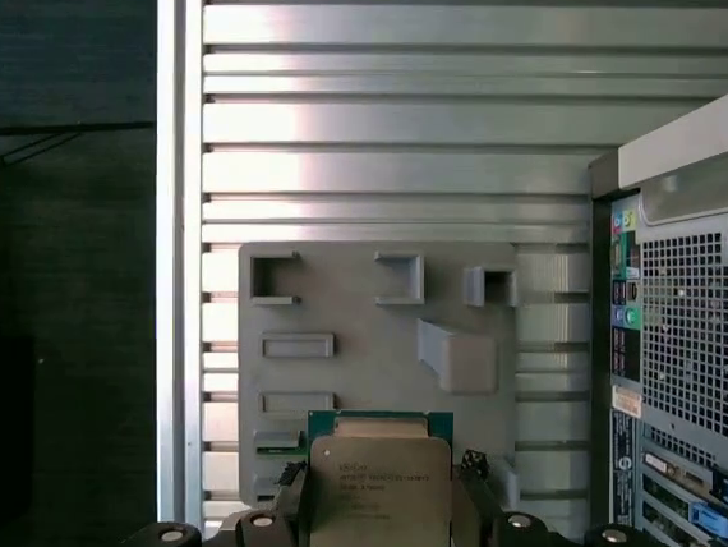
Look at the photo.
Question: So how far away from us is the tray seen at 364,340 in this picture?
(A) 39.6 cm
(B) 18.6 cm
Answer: A

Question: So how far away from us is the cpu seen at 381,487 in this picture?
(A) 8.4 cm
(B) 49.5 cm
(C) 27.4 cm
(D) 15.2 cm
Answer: D

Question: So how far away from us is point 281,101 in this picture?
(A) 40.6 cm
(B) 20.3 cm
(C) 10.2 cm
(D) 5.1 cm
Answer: A

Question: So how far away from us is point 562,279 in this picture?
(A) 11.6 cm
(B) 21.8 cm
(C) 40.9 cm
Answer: C

